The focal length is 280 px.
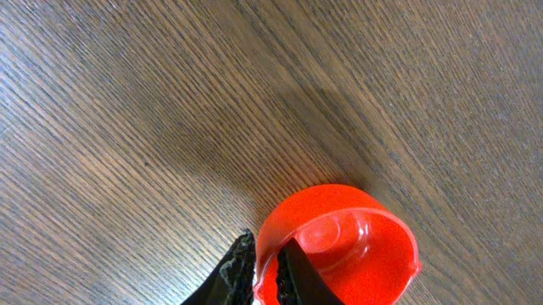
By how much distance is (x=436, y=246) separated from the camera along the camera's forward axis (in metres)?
0.141

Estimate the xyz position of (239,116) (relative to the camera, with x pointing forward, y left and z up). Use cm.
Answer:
(11.0, 1.3, 1.5)

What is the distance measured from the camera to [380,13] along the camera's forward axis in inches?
4.49

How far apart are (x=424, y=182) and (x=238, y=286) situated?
109mm

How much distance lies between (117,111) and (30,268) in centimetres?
6.9

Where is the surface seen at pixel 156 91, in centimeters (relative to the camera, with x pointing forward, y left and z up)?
(10.2, 4.3, 2.3)

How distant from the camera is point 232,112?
0.357 feet

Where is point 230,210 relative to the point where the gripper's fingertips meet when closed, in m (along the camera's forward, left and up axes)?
(0.021, 0.016, 0.010)

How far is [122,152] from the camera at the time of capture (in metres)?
0.103

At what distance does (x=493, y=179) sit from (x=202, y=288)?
15.4cm

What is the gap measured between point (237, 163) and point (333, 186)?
4.2cm

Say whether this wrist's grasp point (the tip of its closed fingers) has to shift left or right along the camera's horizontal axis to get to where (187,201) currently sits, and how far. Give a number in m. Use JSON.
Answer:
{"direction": "left", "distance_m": 0.033}

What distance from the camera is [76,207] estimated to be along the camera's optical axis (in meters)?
0.104

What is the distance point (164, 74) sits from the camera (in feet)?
0.333

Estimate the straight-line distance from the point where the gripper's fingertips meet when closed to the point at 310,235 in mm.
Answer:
30

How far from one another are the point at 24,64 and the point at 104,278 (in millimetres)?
84

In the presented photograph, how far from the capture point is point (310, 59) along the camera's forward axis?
111 mm

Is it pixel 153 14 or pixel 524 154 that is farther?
pixel 524 154

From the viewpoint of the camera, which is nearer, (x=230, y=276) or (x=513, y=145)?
(x=230, y=276)

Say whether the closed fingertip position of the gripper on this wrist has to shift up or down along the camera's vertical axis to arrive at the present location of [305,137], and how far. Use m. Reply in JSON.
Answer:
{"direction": "up", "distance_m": 0.040}

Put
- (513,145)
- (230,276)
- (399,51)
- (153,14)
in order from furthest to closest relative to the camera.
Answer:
(513,145), (399,51), (153,14), (230,276)

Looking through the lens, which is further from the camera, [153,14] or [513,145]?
[513,145]

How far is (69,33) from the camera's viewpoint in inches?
3.68

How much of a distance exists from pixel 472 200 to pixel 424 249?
0.035 metres

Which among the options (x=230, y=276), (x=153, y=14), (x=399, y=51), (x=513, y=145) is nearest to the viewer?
(x=230, y=276)

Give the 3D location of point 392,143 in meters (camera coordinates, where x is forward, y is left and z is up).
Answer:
(0.126, -0.055, 0.004)

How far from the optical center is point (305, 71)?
0.367 feet
